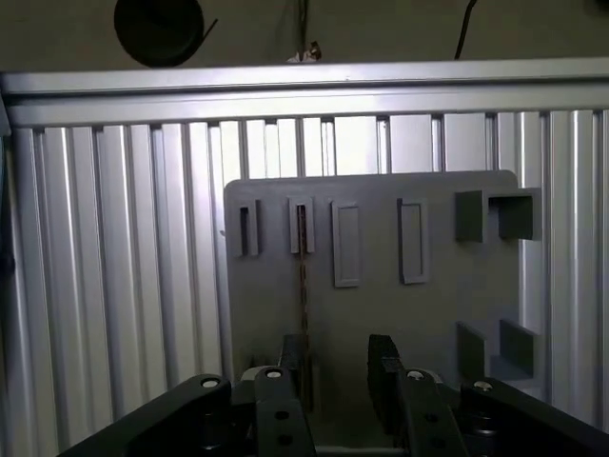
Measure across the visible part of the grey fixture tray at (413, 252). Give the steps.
Actual size ≈ 20.6 cm
Edges: (231, 315), (518, 304)
Size in the image = √((518 - 231)² + (315 - 304)²) = 287 px
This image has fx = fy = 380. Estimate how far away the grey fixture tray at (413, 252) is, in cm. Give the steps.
Depth = focal length × actual size / size in the image = 380 × 20.6 / 287 = 27.3 cm
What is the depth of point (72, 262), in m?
0.261
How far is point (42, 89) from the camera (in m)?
0.252
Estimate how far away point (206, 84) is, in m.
0.258
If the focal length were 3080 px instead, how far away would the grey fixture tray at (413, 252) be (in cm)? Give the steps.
Depth = focal length × actual size / size in the image = 3080 × 20.6 / 287 = 221.1 cm
